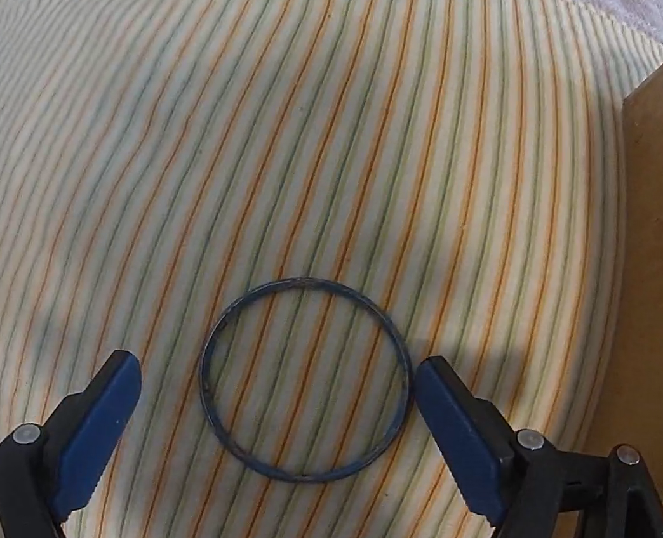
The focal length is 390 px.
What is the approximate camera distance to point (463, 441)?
8.5 cm

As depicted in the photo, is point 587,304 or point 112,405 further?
point 587,304

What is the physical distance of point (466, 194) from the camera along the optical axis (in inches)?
5.31

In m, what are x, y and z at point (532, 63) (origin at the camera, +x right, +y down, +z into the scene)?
(0.098, -0.092, 0.147)

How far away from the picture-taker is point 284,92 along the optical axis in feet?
0.46

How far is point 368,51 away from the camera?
0.475ft

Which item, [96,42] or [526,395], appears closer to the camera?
[526,395]

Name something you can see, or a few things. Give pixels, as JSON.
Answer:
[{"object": "dark blue bangle", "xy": [305, 379]}]

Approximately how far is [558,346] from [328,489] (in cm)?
9.6

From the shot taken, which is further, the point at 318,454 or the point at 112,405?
the point at 318,454

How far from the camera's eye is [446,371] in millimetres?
107

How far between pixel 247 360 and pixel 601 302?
0.14 meters

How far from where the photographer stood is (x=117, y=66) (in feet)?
0.47

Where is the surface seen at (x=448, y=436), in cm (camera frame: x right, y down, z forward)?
(3.2, 4.4, 9.3)

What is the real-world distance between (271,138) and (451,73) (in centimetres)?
8.1

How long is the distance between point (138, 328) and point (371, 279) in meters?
0.08

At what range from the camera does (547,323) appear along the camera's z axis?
5.04 inches

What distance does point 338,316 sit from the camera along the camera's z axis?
0.419ft
